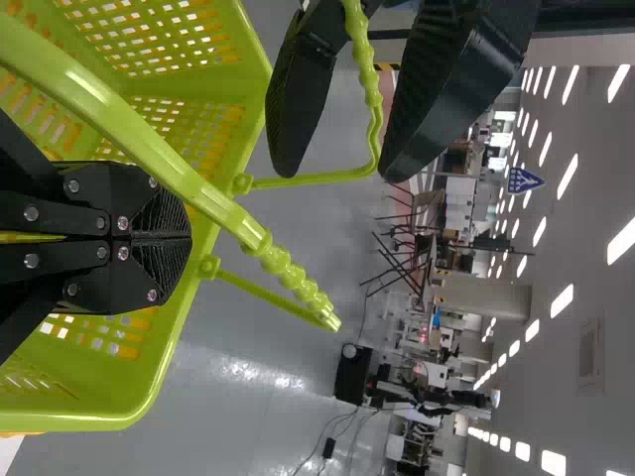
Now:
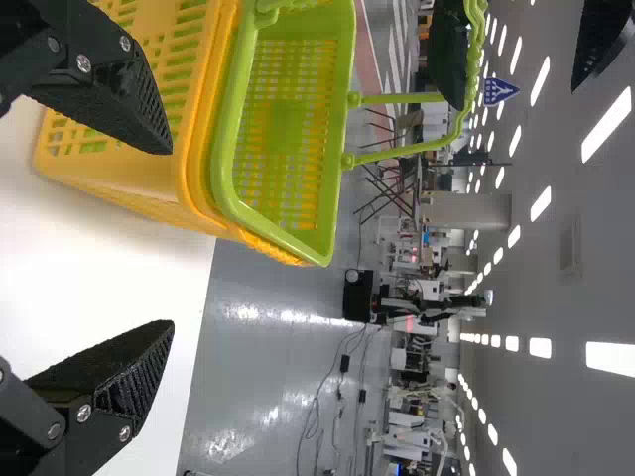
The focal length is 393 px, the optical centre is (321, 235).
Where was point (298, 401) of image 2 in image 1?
out of view
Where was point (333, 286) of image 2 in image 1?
[329, 358]
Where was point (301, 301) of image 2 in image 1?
[285, 374]
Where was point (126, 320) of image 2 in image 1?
out of view
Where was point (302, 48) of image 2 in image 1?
[201, 111]
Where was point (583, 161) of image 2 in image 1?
[609, 262]
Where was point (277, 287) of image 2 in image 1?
[258, 356]
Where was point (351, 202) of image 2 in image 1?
[358, 273]
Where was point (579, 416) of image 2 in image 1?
out of view
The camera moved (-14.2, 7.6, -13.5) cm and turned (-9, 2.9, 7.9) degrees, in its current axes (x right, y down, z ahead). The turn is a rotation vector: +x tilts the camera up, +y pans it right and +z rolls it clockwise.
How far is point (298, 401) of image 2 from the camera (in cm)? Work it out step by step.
In image 1: out of view, so can't triangulate
Depth by eye ≈ 318.3 cm
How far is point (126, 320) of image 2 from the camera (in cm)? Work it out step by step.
In image 1: out of view, so can't triangulate
Depth by eye ≈ 42.7 cm
